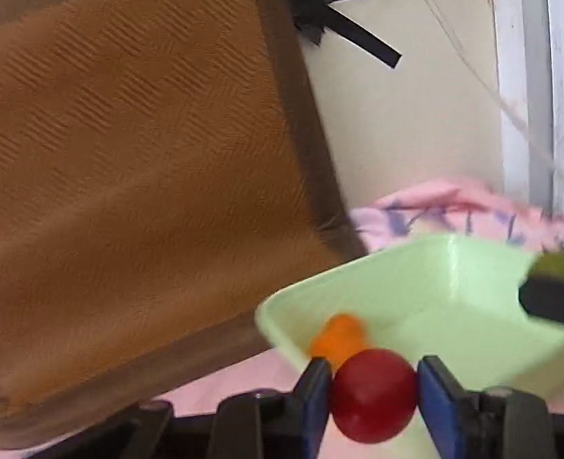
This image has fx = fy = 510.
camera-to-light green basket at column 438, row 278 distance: 37 cm.
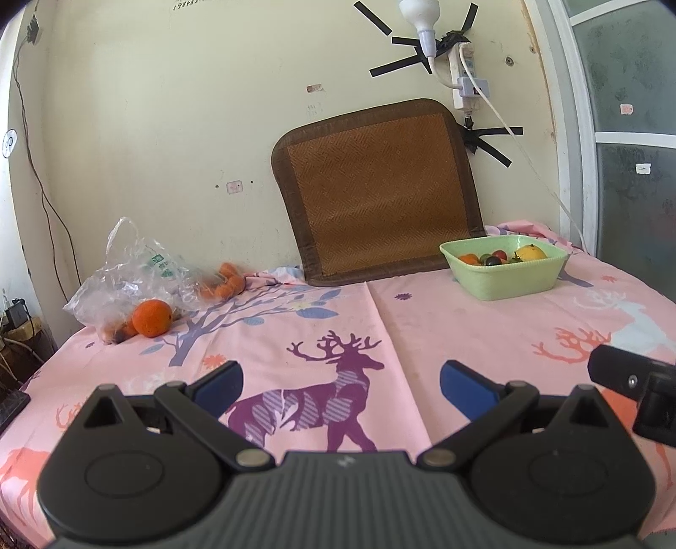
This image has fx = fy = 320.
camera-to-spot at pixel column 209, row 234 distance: 64 cm.
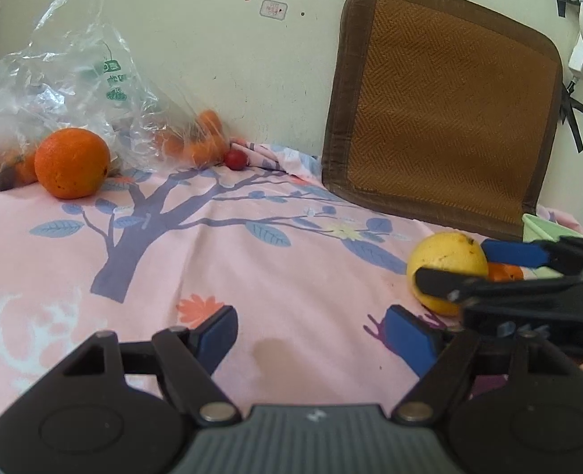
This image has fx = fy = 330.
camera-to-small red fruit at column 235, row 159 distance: 42 cm.
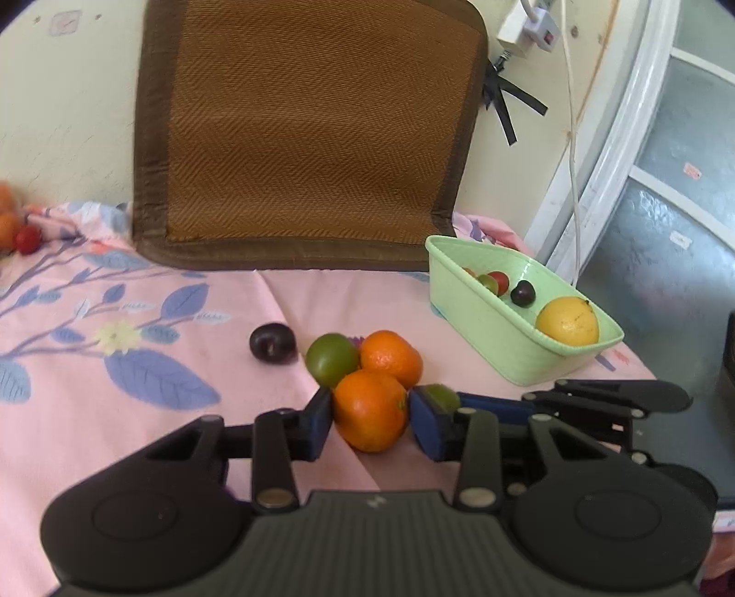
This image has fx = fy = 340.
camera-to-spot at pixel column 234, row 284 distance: 25 cm.
